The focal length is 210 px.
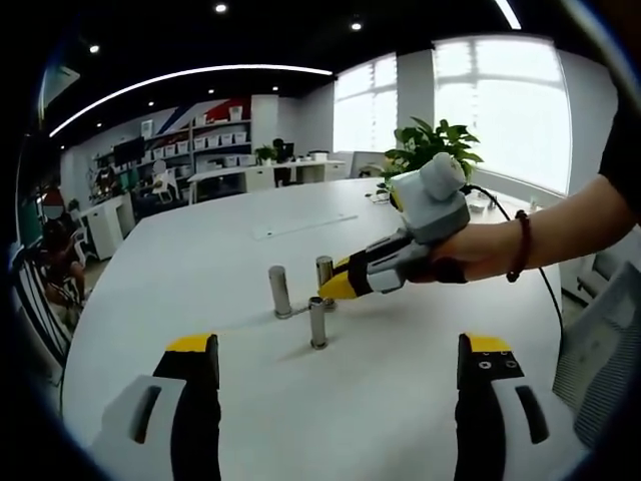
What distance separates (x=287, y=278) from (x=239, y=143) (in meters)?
5.322

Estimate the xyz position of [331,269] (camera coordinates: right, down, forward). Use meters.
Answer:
(-0.003, 0.028, 0.243)

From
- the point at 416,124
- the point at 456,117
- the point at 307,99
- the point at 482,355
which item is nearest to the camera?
the point at 482,355

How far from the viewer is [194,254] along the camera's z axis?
1.293 feet

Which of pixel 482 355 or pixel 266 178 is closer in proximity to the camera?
pixel 482 355

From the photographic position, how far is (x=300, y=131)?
5.282 m

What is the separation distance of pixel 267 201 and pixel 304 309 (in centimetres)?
62.5

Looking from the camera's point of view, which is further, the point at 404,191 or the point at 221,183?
the point at 221,183

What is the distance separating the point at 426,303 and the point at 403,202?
15.8cm

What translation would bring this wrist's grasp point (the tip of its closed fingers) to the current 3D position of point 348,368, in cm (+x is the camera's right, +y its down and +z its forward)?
(1.1, 6.3, 6.8)

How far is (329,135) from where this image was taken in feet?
14.127

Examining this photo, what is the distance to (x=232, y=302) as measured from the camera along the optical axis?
0.268 m

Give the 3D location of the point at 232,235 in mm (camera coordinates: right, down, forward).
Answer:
(-247, -20, 480)

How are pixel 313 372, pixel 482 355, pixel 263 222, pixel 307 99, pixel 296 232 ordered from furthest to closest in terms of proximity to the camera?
pixel 307 99, pixel 263 222, pixel 296 232, pixel 313 372, pixel 482 355

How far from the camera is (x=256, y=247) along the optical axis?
0.427 metres

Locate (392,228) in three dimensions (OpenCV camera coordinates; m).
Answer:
(0.149, -0.039, 0.526)

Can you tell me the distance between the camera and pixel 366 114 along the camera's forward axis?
3.251 m

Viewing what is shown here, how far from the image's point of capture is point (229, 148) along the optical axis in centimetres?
435.5

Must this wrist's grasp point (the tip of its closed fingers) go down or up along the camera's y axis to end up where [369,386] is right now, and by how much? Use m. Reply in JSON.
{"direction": "down", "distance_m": 0.073}

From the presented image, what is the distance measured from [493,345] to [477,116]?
2.709 meters

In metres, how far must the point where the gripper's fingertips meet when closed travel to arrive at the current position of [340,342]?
0.111

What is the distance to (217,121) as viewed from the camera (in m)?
3.961

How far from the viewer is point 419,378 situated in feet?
0.542

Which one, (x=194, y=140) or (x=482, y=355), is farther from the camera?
(x=194, y=140)

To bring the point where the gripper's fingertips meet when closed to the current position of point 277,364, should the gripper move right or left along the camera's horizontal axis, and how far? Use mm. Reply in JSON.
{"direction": "left", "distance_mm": 60}

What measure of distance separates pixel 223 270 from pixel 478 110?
2.756m

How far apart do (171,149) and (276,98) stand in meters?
3.000
